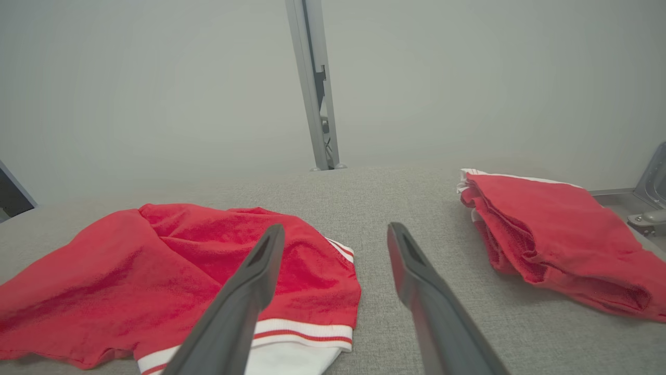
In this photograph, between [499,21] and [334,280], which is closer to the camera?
[334,280]

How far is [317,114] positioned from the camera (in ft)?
2.262

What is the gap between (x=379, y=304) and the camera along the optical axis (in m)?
0.215

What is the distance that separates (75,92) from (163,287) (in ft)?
2.531

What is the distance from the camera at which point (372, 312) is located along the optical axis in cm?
21.1

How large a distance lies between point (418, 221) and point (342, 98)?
18.64 inches

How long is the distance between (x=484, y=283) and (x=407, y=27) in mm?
583

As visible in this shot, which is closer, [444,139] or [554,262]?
[554,262]

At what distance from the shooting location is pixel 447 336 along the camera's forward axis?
0.063 meters

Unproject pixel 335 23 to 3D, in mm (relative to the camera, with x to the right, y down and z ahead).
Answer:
(11, -413, 568)

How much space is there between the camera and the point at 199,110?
67.9 centimetres

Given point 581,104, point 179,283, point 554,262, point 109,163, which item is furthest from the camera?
point 109,163

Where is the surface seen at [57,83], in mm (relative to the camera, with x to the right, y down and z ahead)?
(-712, -326, 635)

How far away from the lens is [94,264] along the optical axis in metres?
0.225

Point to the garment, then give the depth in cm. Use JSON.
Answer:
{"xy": [156, 271], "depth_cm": 22.6}

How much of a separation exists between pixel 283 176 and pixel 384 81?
0.376 meters

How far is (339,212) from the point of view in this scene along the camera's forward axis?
0.332m

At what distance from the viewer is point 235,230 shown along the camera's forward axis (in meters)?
0.247
